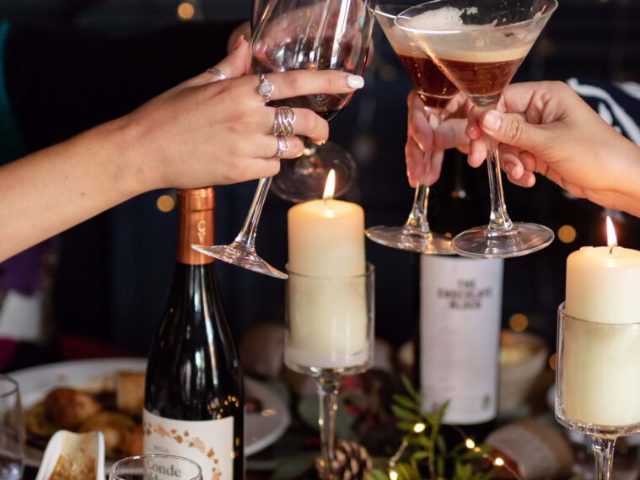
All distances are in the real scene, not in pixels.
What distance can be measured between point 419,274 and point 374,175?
1.60m

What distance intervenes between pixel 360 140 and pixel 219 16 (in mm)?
427

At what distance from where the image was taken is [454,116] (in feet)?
4.62

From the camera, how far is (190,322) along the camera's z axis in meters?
1.47

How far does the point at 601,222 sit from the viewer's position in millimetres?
2560

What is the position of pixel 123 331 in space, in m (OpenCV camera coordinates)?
(-0.46, 0.22, 3.35)

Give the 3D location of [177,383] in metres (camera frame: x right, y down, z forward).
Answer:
(-0.15, 0.15, 1.50)

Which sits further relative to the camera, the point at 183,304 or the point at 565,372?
the point at 183,304

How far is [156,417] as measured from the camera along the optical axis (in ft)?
4.54

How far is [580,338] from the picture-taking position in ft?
3.70

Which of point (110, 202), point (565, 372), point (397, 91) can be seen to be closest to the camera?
point (565, 372)

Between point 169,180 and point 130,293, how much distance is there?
1984 millimetres

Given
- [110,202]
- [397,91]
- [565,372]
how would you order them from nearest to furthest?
[565,372] → [110,202] → [397,91]

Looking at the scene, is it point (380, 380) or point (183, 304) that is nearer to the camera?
point (183, 304)

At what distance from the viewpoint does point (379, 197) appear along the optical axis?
3.18 meters

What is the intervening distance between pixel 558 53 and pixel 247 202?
78 cm

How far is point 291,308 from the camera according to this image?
1.43m

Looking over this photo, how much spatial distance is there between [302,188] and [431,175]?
24 centimetres

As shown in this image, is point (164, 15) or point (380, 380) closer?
point (380, 380)

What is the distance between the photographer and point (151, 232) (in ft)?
10.8

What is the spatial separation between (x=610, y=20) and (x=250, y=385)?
5.09ft

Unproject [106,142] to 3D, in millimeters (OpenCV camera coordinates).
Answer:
(-209, -96, 1395)

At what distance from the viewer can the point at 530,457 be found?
1.51 metres
